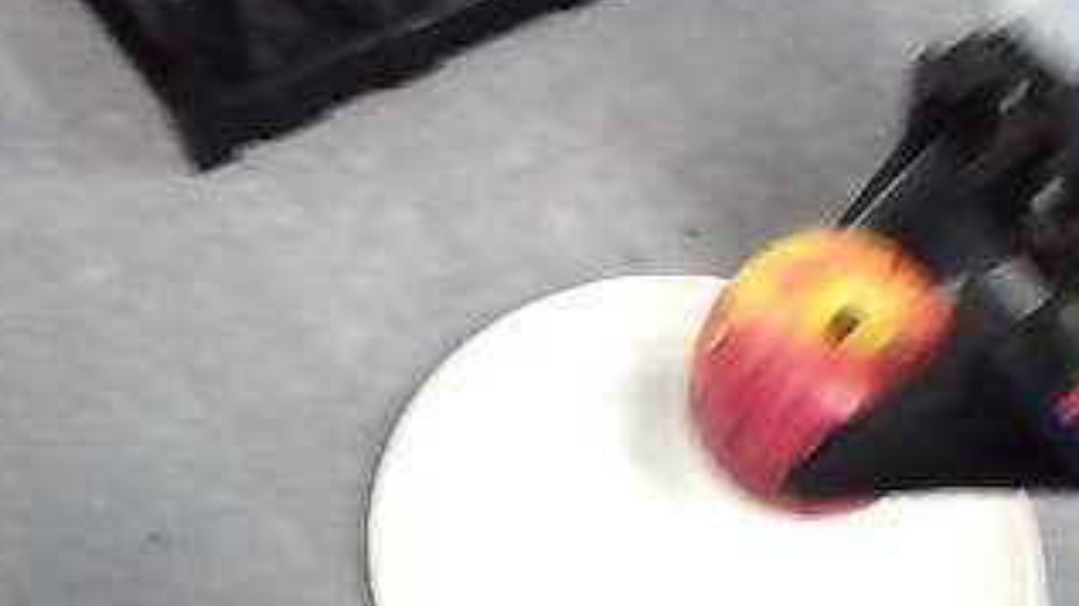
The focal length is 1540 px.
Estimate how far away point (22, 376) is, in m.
0.498
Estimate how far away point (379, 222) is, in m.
0.546
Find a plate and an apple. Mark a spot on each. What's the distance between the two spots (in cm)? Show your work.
Plate: pixel (587, 600), depth ≈ 46.8 cm
Apple: pixel (828, 314), depth ≈ 39.1 cm
Difference in the image plane ≈ 9.9 cm
Depth difference = 46.8 − 39.1 = 7.7 cm
Straight-line distance = √(difference in the image plane² + depth difference²) = √(9.9² + 7.7²) = 12.5 cm
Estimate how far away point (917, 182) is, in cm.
41.1
